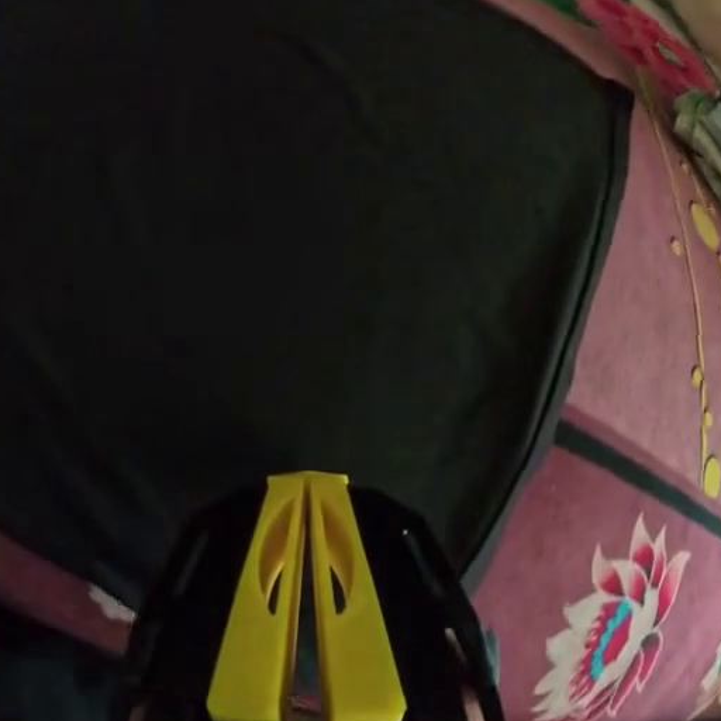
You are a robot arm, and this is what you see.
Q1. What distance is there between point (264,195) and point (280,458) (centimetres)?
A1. roughly 15.2cm

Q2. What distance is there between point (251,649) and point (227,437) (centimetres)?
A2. roughly 14.1cm

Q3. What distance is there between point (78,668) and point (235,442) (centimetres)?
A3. roughly 17.8cm

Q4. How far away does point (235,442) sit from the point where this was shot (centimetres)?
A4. Around 18.7cm.

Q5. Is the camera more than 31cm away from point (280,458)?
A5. No

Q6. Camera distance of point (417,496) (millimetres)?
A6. The depth is 199mm.

